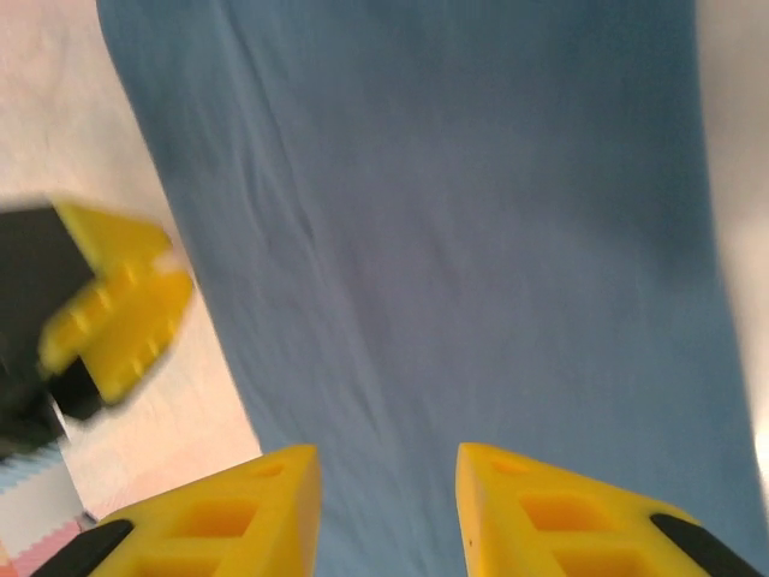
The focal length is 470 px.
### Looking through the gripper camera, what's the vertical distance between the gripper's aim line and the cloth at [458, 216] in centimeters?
2.7 up

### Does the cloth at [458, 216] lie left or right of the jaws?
right

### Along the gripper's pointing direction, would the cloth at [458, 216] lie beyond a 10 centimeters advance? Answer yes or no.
no

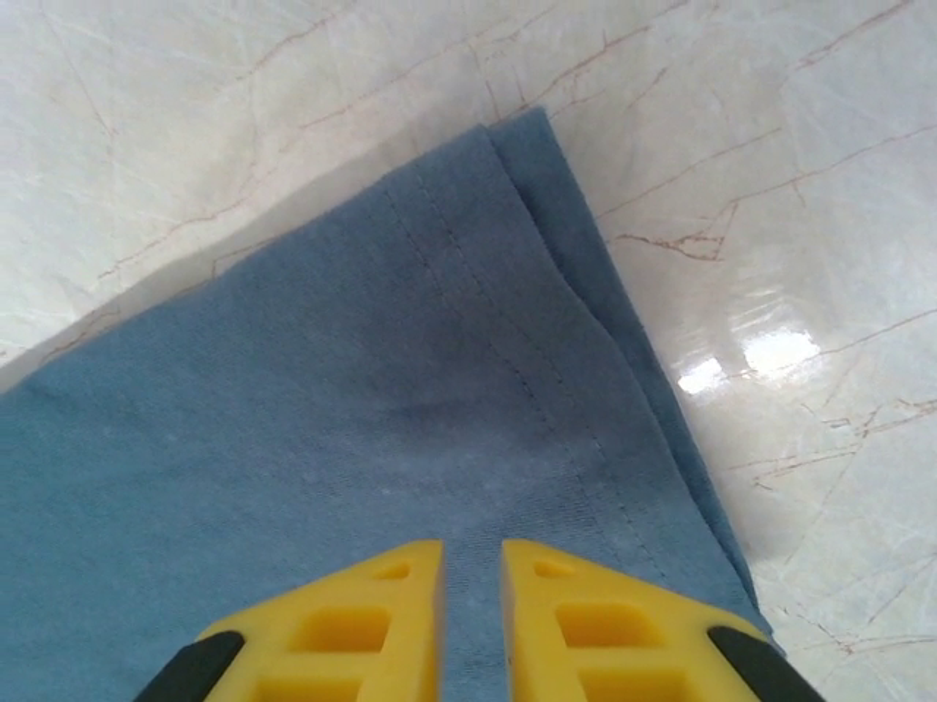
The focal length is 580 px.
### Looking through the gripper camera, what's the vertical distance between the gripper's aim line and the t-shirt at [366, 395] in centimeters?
1.4 up

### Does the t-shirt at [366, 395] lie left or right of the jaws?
left

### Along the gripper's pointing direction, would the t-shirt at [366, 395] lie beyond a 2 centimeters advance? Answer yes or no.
yes

